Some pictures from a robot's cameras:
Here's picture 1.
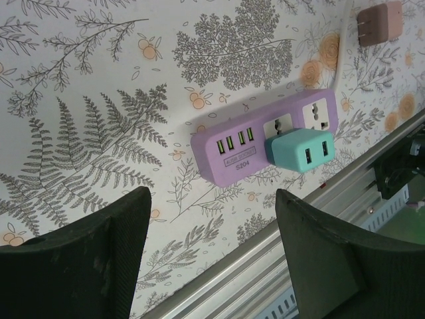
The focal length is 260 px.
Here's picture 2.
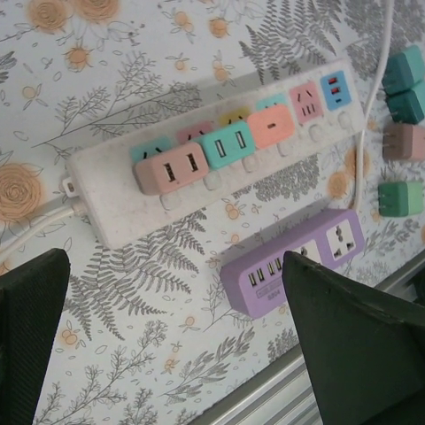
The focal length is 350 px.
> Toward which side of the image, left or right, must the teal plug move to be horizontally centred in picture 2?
Left
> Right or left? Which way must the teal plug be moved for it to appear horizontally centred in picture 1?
Left
